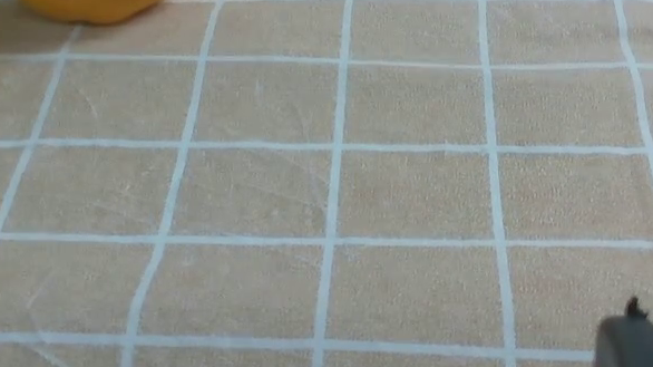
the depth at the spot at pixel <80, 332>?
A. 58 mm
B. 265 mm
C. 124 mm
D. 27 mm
B. 265 mm

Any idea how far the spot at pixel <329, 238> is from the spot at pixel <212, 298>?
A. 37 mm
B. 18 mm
A. 37 mm

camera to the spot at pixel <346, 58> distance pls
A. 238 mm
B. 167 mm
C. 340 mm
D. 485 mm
C. 340 mm

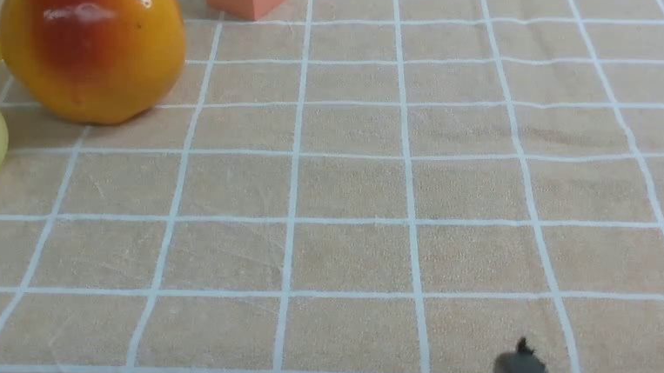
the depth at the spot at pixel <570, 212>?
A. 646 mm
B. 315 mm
B. 315 mm

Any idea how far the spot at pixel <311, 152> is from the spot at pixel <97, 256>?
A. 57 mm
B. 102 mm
B. 102 mm

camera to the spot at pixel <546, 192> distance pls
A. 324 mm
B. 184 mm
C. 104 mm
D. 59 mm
A. 324 mm

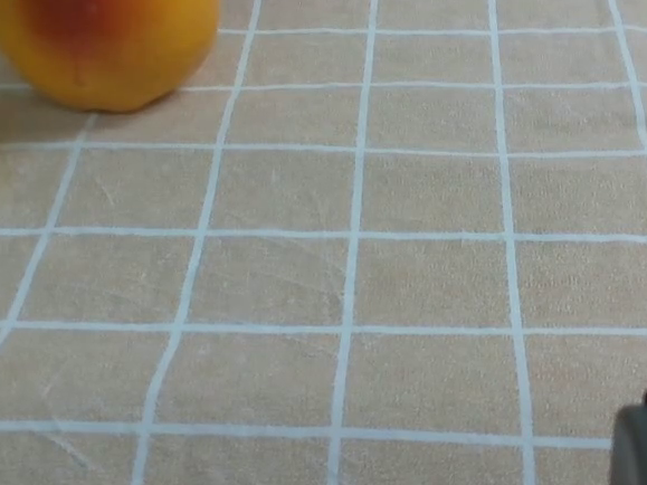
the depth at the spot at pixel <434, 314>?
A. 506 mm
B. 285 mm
B. 285 mm

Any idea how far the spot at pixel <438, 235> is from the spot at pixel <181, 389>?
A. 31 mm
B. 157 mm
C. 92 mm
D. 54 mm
C. 92 mm

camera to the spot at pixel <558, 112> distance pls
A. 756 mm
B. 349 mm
B. 349 mm

